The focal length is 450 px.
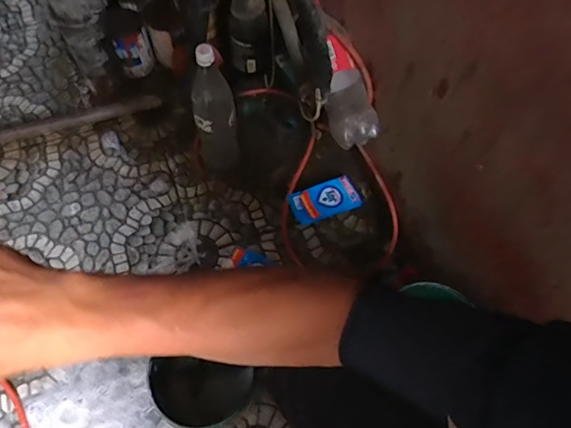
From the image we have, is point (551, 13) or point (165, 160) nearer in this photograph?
point (551, 13)

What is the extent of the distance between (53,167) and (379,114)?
737 millimetres

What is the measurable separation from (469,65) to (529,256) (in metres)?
0.27

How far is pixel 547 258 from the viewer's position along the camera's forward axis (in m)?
0.55

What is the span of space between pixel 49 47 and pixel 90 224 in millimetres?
541

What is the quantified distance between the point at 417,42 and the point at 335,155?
0.39 metres

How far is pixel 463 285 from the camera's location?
726 millimetres

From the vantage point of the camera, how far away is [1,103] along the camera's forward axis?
1112 millimetres

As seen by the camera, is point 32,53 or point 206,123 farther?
point 32,53

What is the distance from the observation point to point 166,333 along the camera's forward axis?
0.30 metres

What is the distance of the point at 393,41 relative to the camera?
761mm

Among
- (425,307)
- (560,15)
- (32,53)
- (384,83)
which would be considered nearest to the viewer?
(425,307)

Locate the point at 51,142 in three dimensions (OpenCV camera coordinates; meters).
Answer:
(-0.550, -0.169, 1.059)

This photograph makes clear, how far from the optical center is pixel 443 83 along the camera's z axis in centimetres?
65.3

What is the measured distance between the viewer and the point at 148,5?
3.566 feet

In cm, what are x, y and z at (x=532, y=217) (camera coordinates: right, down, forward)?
(31.2, 0.4, 56.8)

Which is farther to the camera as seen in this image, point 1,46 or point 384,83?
point 1,46

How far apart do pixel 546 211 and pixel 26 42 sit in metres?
1.28

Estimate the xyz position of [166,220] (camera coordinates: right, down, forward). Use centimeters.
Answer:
(-26.2, 1.4, 98.6)

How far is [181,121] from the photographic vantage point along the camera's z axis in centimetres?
110.1

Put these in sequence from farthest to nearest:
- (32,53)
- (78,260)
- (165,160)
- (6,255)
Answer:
1. (32,53)
2. (165,160)
3. (78,260)
4. (6,255)

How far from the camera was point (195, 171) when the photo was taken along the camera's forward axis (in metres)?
1.04

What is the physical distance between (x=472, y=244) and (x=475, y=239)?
0.66 inches
